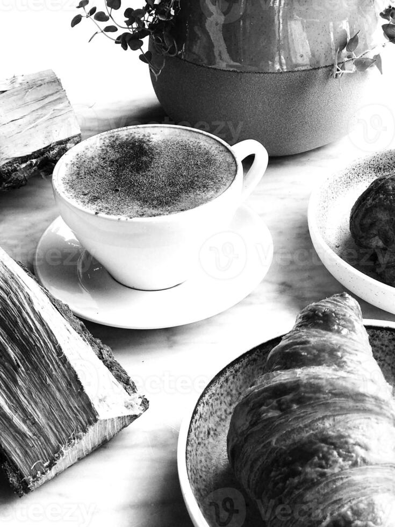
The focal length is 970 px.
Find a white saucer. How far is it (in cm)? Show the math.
Position in the image: (163, 307)
Edge pixels: (45, 286), (269, 266)
Span in pixels = sqrt((269 - 45)**2 + (286 - 266)**2) = 225 px
Actual span ~ 13.9 cm
Distance from the camera = focal length * actual span / span in pixels = 970 * 13.9 / 225 = 59.9 cm
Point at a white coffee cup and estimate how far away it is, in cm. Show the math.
Position in the image: (157, 234)
Edge pixels: (83, 245), (258, 182)
Span in pixels = sqrt((258 - 83)**2 + (245 - 182)**2) = 186 px
Actual span ~ 10.9 cm
Distance from the camera = focal length * actual span / span in pixels = 970 * 10.9 / 186 = 56.8 cm
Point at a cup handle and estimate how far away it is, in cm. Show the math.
Position in the image: (256, 165)
Edge pixels: (248, 197), (251, 139)
Span in pixels = sqrt((251 - 248)**2 + (197 - 139)**2) = 58 px
Actual span ~ 3.8 cm
Distance from the camera = focal length * actual span / span in pixels = 970 * 3.8 / 58 = 63.6 cm
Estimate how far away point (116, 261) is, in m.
0.58
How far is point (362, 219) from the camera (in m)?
0.61
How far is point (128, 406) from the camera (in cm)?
51.1
